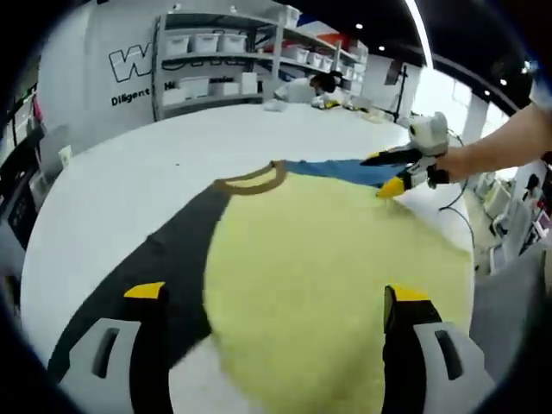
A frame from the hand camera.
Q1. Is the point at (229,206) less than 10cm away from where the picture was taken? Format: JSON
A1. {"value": false}

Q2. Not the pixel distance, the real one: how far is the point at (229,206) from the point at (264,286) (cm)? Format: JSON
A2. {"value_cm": 12.7}

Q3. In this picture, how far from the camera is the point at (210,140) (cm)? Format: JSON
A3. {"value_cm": 45.6}

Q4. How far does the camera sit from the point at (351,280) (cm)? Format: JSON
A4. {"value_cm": 17.6}

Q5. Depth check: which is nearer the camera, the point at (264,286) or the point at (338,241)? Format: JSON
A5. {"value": "point at (264,286)"}

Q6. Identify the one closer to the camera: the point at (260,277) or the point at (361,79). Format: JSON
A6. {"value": "point at (260,277)"}

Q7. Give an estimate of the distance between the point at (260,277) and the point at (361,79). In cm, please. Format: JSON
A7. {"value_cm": 526.7}

